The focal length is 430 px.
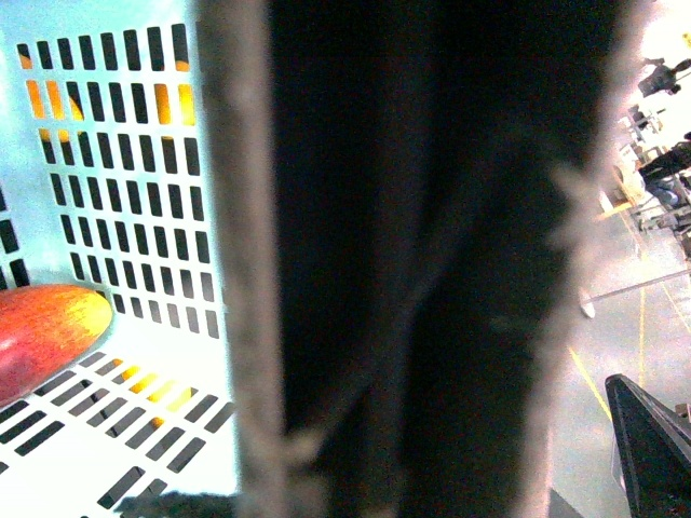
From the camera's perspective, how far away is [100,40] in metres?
0.230

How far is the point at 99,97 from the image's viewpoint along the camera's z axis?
0.797ft

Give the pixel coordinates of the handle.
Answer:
(432, 271)

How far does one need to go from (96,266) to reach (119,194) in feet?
0.207

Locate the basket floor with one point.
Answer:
(127,413)

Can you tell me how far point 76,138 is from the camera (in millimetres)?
260

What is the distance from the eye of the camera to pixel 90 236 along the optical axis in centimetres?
28.9

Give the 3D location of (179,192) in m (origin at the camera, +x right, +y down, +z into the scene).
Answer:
(-0.096, -0.042, 0.250)

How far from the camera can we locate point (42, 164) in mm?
277

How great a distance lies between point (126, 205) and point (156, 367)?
0.112m

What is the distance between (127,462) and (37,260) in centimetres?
15.4

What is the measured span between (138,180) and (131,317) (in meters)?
0.102

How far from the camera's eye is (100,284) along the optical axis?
0.301m

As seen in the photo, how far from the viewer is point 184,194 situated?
9.82 inches

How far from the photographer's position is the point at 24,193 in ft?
0.900

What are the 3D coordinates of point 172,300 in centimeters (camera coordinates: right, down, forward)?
(-11.4, 2.3, 28.3)
